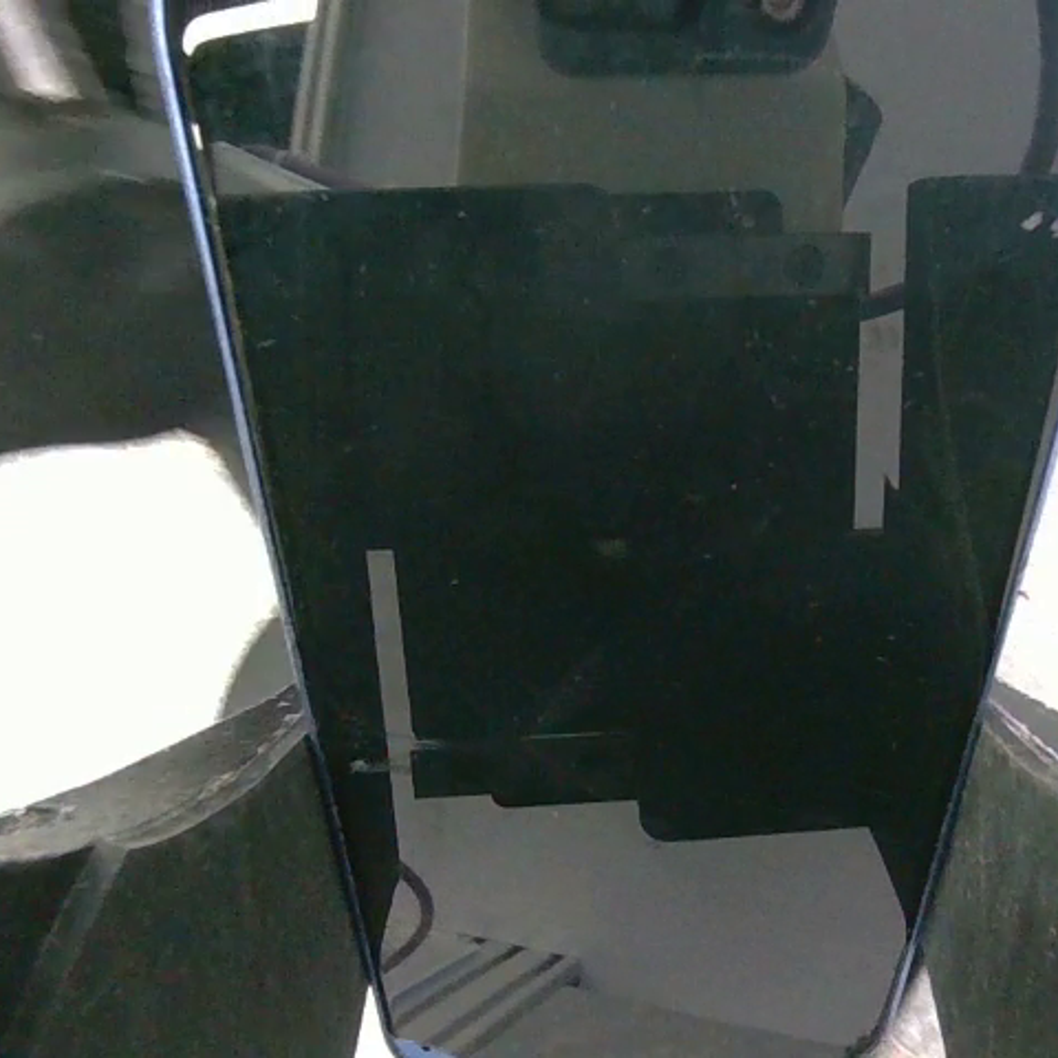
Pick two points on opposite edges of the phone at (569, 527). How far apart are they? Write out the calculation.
True size: about 6.7 cm
Endpoints: (265, 527), (1026, 527)
Size in pixels = 1026 - 265 = 761 px
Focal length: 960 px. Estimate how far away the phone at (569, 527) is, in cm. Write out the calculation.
Distance = focal length * true size / size in pixels = 960 * 6.7 / 761 = 8.5 cm
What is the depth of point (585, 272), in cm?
7.2
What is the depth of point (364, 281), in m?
0.071
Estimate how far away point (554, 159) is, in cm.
6.9
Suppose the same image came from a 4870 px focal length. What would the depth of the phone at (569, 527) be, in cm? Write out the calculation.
Distance = focal length * true size / size in pixels = 4870 * 6.7 / 761 = 42.9 cm
